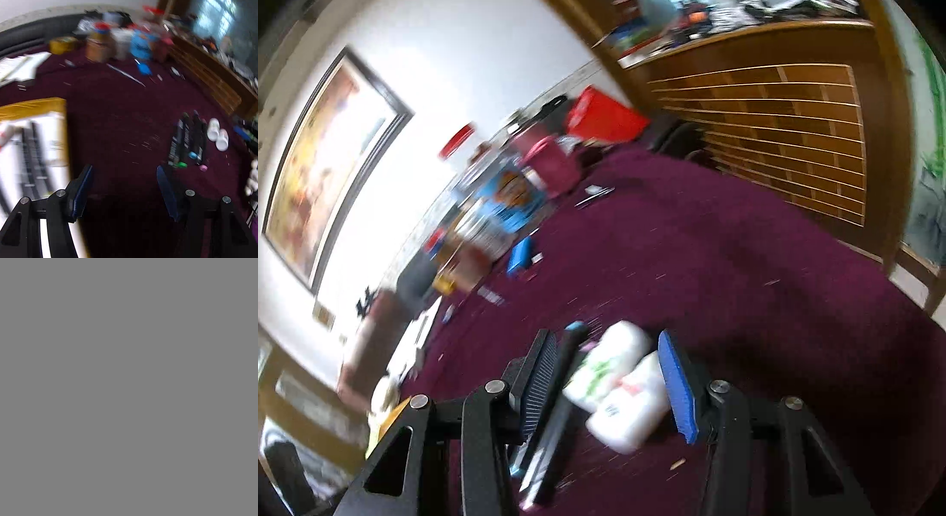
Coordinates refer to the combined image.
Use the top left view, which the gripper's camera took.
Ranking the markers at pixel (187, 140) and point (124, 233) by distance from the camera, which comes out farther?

Given the markers at pixel (187, 140) and point (124, 233), the farther one from the lens is the markers at pixel (187, 140).

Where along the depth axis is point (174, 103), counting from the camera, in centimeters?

Relative to the camera, point (174, 103) sits at a depth of 34.3 cm.

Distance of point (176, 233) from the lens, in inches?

The z-distance from the camera to point (176, 233) is 5.9 in.

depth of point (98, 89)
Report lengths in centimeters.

Relative to the camera, point (98, 89) sits at a depth of 30.7 cm.

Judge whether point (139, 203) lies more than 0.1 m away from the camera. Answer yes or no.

yes

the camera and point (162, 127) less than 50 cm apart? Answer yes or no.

yes

